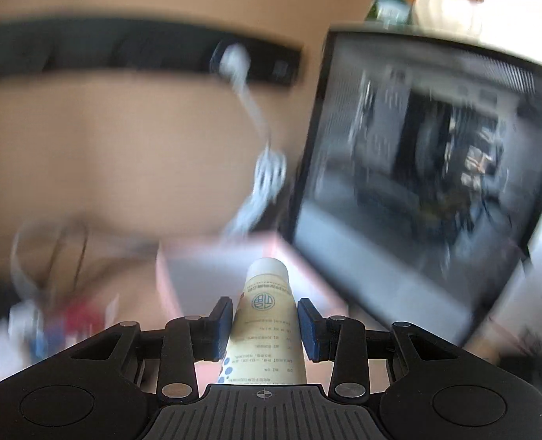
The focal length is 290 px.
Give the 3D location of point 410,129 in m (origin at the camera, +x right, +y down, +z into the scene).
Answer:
(0.177, -0.116, 0.330)

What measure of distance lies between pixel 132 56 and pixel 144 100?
0.07m

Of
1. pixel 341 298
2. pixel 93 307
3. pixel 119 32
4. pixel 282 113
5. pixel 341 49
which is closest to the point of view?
pixel 119 32

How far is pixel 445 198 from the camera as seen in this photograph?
30.8cm

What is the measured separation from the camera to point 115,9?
255 millimetres

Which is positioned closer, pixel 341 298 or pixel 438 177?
pixel 438 177

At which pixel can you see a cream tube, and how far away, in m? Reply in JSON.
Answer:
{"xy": [268, 313], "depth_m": 0.121}

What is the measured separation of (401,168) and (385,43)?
0.18m

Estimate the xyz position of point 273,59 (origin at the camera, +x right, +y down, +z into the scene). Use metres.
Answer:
(0.006, -0.248, 0.407)

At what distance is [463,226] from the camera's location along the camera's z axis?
289 millimetres

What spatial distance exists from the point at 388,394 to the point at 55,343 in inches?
14.02

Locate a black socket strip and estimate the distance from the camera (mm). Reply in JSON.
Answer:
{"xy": [125, 57], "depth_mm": 290}

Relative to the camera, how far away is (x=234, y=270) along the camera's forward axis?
0.46m

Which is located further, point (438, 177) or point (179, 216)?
point (179, 216)

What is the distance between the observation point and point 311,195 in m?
0.49

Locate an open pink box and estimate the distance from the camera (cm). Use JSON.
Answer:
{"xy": [199, 258], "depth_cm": 42.5}

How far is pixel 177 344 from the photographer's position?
0.08 metres

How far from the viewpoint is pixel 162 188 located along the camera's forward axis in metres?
0.42

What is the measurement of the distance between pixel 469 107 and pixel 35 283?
60.3 cm

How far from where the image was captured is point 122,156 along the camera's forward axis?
14.36 inches
